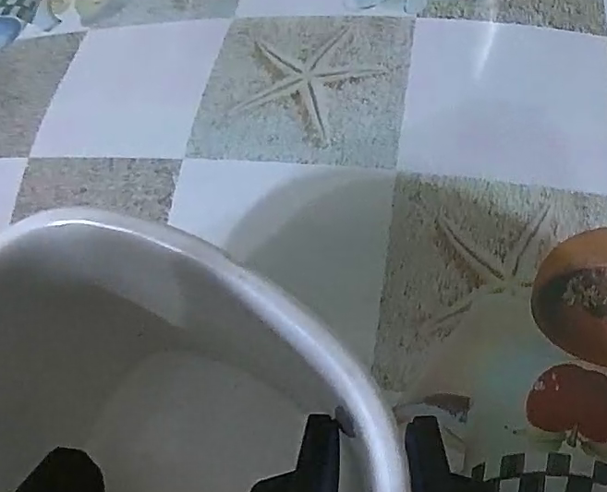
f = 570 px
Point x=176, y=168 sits 17.9 cm from the camera.
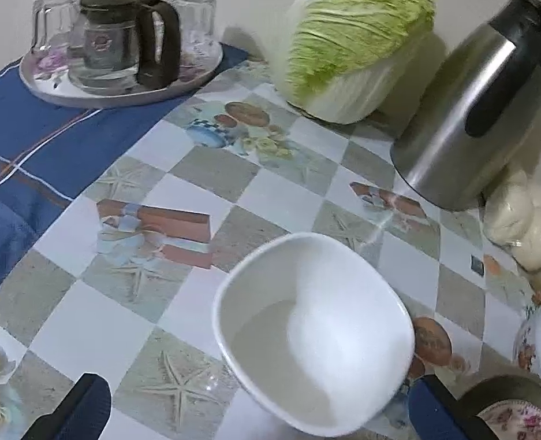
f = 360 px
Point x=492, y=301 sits 32.1 cm from the camera.
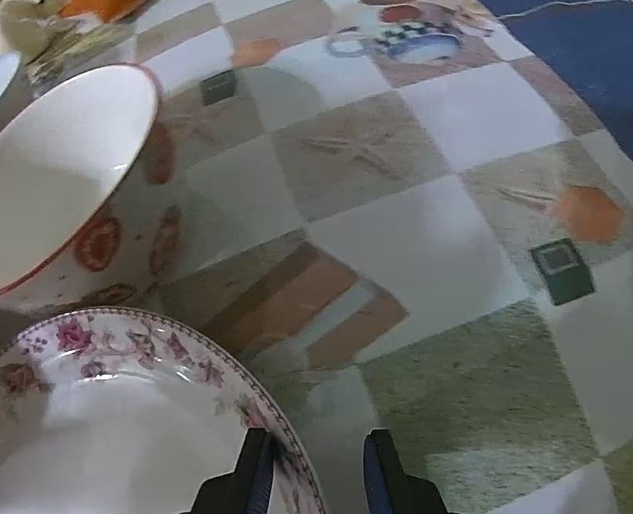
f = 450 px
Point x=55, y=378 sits 15.3 cm from the camera.
